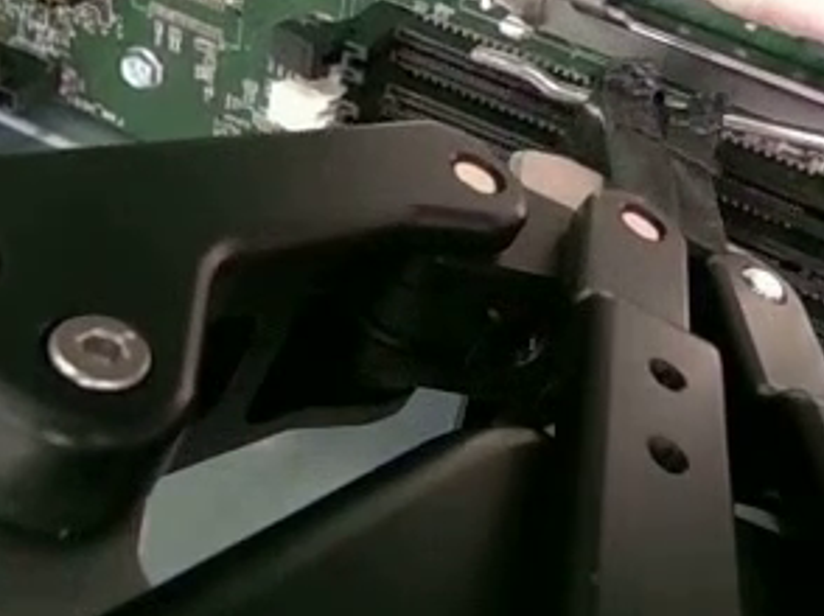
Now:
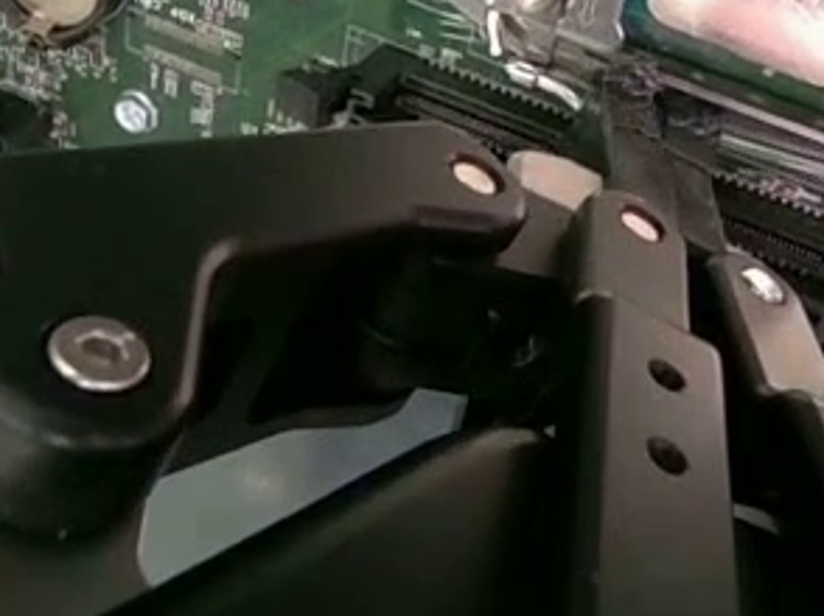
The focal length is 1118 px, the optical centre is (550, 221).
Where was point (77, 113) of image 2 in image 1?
[85, 69]
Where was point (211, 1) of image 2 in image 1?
out of view
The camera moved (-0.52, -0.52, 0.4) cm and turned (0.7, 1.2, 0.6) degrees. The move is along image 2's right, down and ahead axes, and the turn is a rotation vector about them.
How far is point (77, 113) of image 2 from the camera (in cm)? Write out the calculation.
In image 1: (85, 69)
Lens distortion: small
With the camera's turn undone = (85, 69) rotated by (-0.7, -1.2, -0.6) degrees = (57, 87)
Shift in y = 87 − 113 = -26 px
Pixels from centre = 87 − 221 = -134 px
Depth = (focal length × move down − pixels from centre × move ahead) / shift = (1118 × (-0.52) − (-134) × 0.4) / (-26) = (-581.36 − (-53.6)) / (-26) = -527.76 / (-26) = 20.3 cm
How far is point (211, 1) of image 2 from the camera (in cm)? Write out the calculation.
In image 1: out of view, so can't triangulate
Estimated depth ≈ 17.6 cm
